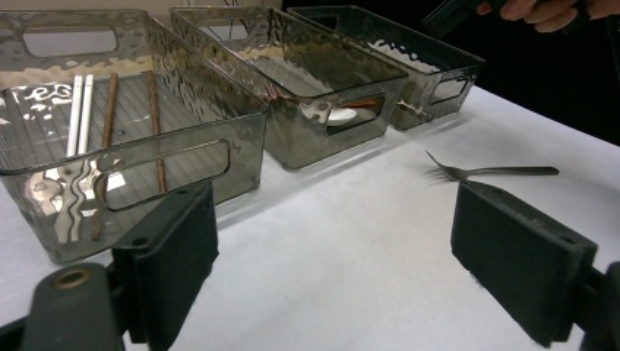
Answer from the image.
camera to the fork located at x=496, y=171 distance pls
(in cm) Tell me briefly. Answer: I'd estimate 36.1 centimetres.
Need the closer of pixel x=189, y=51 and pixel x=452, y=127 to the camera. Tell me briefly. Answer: Pixel x=189, y=51 is in front.
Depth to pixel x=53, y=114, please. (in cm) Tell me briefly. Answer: About 30.7 centimetres from the camera.
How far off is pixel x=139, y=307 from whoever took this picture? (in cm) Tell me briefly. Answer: Its depth is about 6.4 centimetres.
